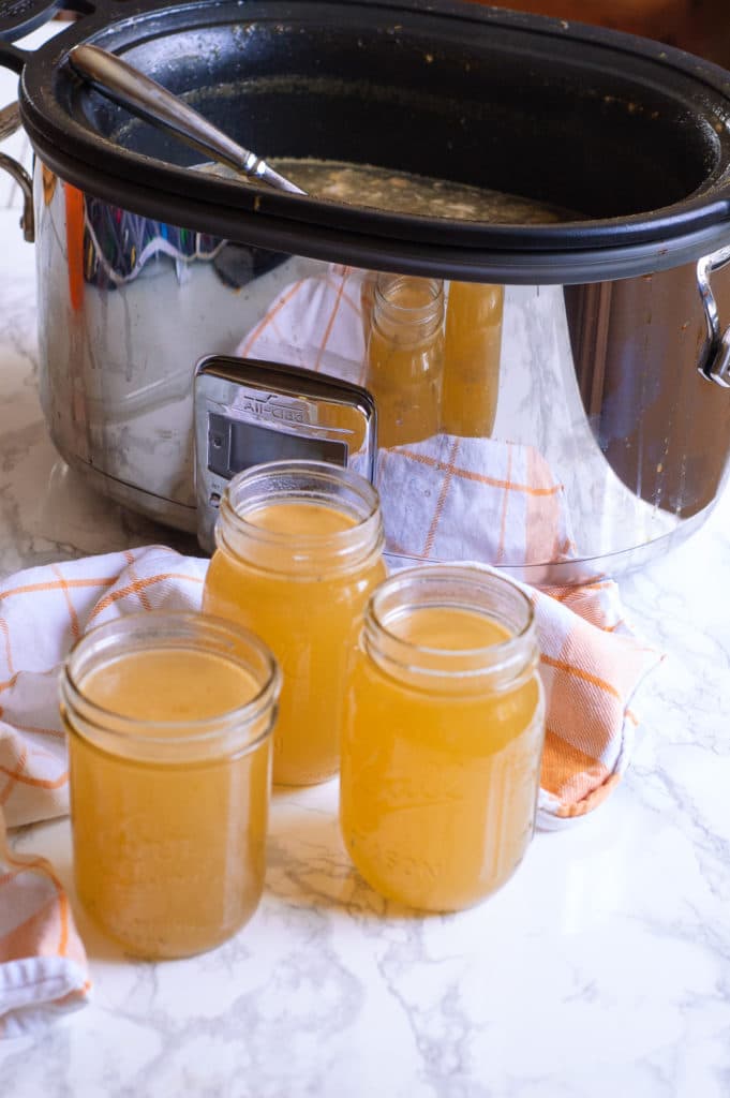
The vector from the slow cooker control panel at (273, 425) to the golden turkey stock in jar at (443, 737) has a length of 10.3 inches.
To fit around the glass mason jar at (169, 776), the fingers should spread 3.1 inches.
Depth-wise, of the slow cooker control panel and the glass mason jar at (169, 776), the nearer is the glass mason jar.
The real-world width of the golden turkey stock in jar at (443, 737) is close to 3.2 inches.
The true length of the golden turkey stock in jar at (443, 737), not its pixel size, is 5.5 inches.
